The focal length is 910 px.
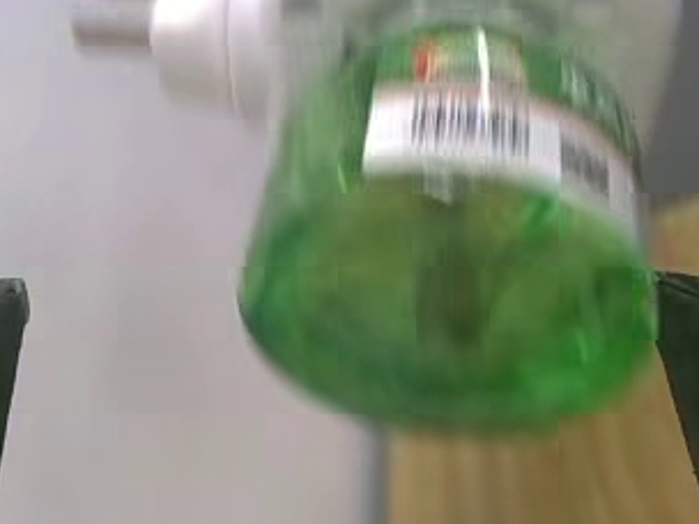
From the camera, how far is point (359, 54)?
0.110m

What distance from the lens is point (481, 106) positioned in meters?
0.095

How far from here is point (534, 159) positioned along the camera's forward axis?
0.308 ft

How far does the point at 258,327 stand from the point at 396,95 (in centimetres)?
3.2

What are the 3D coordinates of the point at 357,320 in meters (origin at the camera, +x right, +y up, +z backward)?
(0.001, -0.007, -0.106)

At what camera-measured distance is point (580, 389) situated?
0.109m

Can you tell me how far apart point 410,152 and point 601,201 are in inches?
0.83

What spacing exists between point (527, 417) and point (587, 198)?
0.029 m

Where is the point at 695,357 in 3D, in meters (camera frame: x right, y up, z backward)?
(0.035, -0.010, -0.096)

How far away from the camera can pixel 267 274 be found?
0.103m

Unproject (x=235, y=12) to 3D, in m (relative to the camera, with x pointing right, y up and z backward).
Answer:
(-0.017, 0.037, -0.131)

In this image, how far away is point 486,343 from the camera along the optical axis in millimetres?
106

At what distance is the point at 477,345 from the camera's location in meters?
0.107

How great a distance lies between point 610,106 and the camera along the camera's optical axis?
10.5cm

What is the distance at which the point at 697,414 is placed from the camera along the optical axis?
3.78 inches
